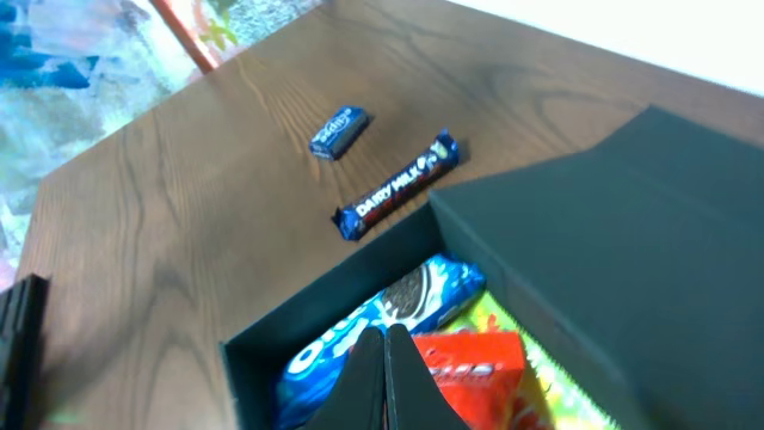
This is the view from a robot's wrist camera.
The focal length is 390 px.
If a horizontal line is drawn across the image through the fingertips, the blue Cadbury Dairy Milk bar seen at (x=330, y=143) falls above it.
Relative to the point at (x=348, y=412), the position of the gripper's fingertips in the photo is higher.
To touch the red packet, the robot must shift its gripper 56mm right, 105mm down and 103mm forward.
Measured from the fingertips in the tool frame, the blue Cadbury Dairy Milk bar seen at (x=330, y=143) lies 61mm left, 46mm down and 384mm forward.
